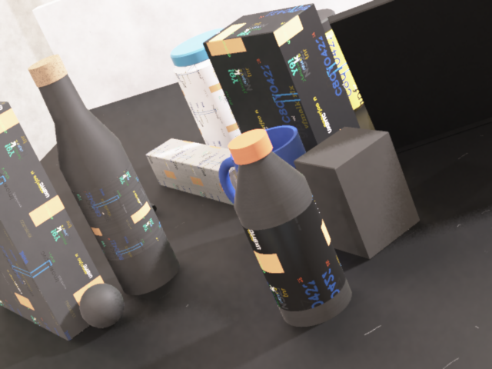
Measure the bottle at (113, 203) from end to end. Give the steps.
Physical span: about 23.5 cm
Opposite edges: (42, 59), (156, 288)
Apparent span = sqrt((156 - 42)^2 + (288 - 59)^2) = 256 px
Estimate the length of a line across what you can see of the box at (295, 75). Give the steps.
Physical span: about 11.9 cm
Opposite edges: (227, 101), (334, 61)
Apparent span = sqrt((334 - 227)^2 + (101 - 61)^2) = 114 px
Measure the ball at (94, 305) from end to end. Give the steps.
Physical span: about 3.9 cm
Opposite edges: (79, 305), (123, 305)
Apparent span = 123 - 79 = 44 px
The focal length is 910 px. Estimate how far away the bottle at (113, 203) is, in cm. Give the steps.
Depth = focal length * physical span / apparent span = 910 * 23.5 / 256 = 83.5 cm
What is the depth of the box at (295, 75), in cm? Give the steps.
Depth = focal length * physical span / apparent span = 910 * 11.9 / 114 = 95.0 cm
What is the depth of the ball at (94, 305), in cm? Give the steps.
Depth = focal length * physical span / apparent span = 910 * 3.9 / 44 = 80.7 cm
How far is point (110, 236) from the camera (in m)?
0.830
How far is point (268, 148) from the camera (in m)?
0.660
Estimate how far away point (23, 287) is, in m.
0.843
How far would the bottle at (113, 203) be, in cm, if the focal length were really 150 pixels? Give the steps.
Depth = focal length * physical span / apparent span = 150 * 23.5 / 256 = 13.8 cm
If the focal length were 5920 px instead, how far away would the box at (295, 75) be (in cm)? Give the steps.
Depth = focal length * physical span / apparent span = 5920 * 11.9 / 114 = 618.0 cm
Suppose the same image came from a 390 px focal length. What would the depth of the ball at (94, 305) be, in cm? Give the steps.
Depth = focal length * physical span / apparent span = 390 * 3.9 / 44 = 34.6 cm
